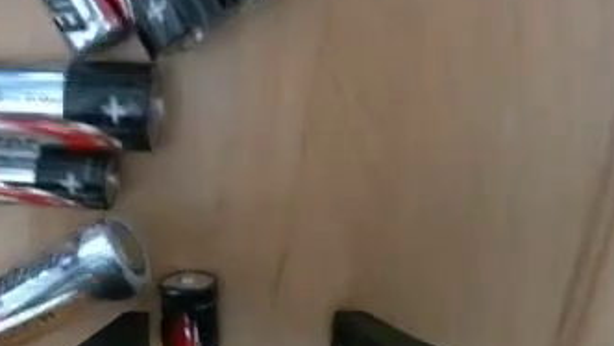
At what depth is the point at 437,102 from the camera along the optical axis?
0.10m

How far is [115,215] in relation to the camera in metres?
0.10

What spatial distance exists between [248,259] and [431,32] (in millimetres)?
45

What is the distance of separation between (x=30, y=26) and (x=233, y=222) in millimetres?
45

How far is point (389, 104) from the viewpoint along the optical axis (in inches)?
3.82

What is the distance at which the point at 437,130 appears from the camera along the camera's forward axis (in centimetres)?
9.8

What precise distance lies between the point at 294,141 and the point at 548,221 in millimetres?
42

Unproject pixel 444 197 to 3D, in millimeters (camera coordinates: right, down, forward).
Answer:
(21, 4, 100)

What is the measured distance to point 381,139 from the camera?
0.321 ft

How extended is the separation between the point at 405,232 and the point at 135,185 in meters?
0.04

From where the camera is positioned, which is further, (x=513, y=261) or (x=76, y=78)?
(x=513, y=261)

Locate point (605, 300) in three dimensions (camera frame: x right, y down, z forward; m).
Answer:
(0.048, 0.021, 0.105)

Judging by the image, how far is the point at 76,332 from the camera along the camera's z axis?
10.2 cm

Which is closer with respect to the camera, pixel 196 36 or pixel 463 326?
pixel 196 36

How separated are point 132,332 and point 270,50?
4.9 cm

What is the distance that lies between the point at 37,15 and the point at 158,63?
2.1 centimetres

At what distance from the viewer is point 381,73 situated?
3.78 inches

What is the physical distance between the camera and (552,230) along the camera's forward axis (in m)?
0.10

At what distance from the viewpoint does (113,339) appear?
0.282 feet

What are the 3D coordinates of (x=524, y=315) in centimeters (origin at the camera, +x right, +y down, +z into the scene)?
(3.5, 2.4, 10.5)
